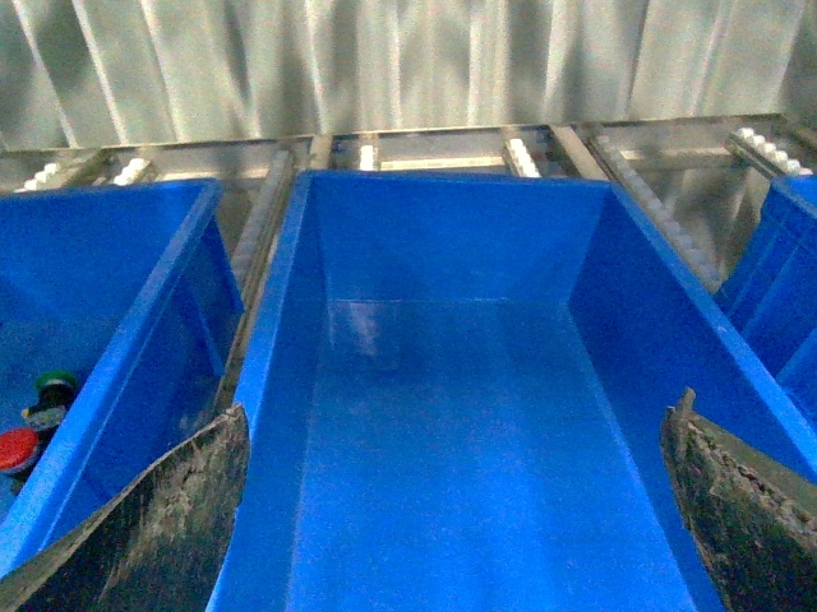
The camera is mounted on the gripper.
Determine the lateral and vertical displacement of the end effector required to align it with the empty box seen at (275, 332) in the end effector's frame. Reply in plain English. It's 10.9 centimeters to the left and 13.4 centimeters down in the gripper's frame.
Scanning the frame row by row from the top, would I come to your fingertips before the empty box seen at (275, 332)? No.
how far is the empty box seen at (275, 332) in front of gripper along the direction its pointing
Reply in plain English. About 24.7 centimeters, forward only.
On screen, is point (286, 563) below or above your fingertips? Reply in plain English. In the frame, point (286, 563) is below the fingertips.
